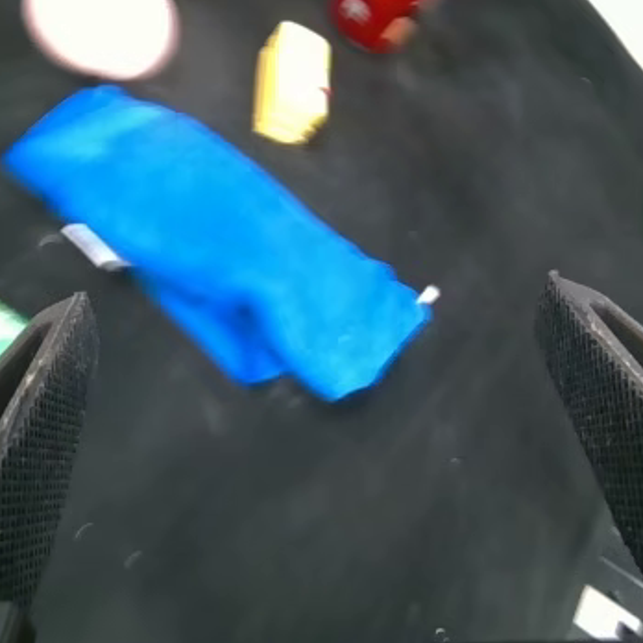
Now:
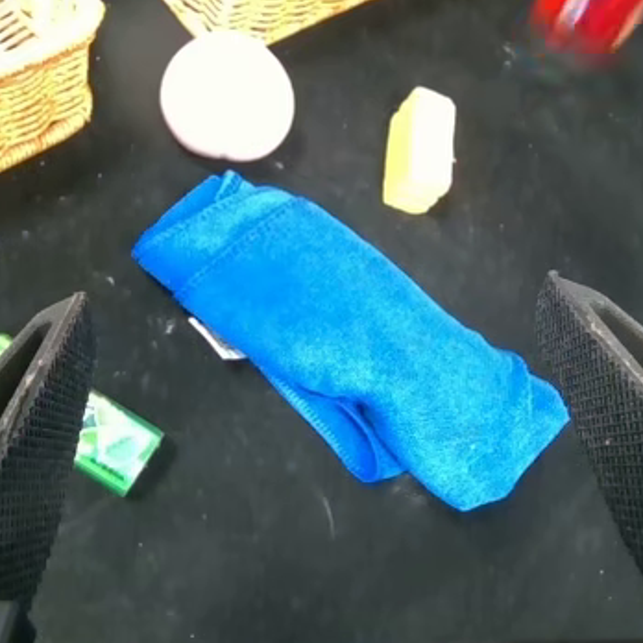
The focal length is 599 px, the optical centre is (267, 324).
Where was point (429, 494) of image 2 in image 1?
[305, 390]
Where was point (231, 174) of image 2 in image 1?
[107, 88]
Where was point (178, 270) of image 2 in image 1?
[53, 178]
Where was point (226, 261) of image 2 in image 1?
[106, 171]
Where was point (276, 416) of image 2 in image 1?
[159, 327]
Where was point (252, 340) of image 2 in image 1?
[133, 246]
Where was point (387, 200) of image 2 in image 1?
[259, 127]
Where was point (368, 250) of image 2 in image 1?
[251, 168]
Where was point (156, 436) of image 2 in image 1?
hidden
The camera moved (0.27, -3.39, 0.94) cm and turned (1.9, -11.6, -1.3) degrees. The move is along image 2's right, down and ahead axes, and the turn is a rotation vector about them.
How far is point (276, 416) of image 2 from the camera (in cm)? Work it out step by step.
In image 1: (159, 327)
Lens distortion: small
With the camera's turn undone = (159, 327) rotated by (-1.9, 11.6, 1.3) degrees = (281, 346)
Parallax in y = 346 - 416 = -70 px
Pixels from centre = 346 - 324 = 22 px
Depth = (focal length × move down - pixels from centre × move ahead) / parallax = (599 × (-3.39) - 22 × 0.94) / (-70) = (-2030.61 - 20.68) / (-70) = -2051.29 / (-70) = 29.3 cm
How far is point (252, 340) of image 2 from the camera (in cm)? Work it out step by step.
In image 1: (133, 246)
Lens distortion: small
With the camera's turn undone = (133, 246) rotated by (-1.9, 11.6, 1.3) degrees = (258, 266)
Parallax in y = 266 - 340 = -74 px
Pixels from centre = 266 - 324 = -58 px
Depth = (focal length × move down - pixels from centre × move ahead) / parallax = (599 × (-3.39) - (-58) × 0.94) / (-74) = (-2030.61 - (-54.52)) / (-74) = -1976.09 / (-74) = 26.7 cm
